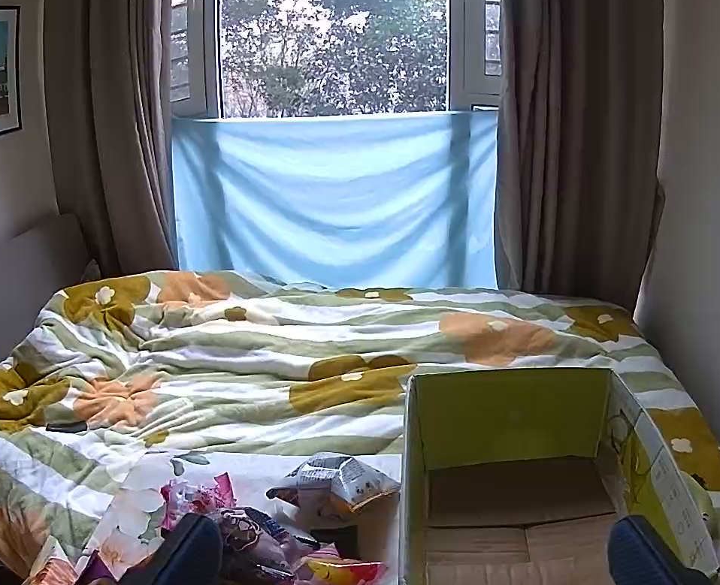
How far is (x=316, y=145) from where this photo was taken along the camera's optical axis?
5.318ft

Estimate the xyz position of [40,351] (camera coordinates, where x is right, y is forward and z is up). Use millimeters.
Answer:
(-884, 1040, -107)

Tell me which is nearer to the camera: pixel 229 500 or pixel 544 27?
pixel 229 500

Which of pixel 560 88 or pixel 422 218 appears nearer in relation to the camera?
pixel 560 88

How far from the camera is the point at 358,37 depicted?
1479mm

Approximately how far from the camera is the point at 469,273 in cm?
171.9

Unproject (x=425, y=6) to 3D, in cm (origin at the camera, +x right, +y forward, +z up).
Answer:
(18.9, 140.8, 104.0)

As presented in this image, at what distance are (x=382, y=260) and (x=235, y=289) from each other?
0.56 meters

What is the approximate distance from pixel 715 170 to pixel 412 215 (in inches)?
41.06

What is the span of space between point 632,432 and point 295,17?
1657mm

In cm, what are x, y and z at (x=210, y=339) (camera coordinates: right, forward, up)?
(-40.2, 119.4, -11.4)

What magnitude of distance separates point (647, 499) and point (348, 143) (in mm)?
1494

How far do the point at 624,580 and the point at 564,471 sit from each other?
0.45 m

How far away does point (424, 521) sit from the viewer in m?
0.42

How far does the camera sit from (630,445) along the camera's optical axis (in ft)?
1.34

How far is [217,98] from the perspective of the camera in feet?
5.20

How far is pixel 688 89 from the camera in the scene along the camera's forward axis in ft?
3.34

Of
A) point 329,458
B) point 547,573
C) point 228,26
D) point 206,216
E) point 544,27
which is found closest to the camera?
point 547,573

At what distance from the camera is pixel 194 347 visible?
119.2 centimetres

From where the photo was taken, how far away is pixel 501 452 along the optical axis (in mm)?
507

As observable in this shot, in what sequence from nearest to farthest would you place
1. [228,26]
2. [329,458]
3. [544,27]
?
[329,458] → [544,27] → [228,26]

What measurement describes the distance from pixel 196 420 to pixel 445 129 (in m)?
1.23

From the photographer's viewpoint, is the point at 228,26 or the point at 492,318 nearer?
the point at 492,318
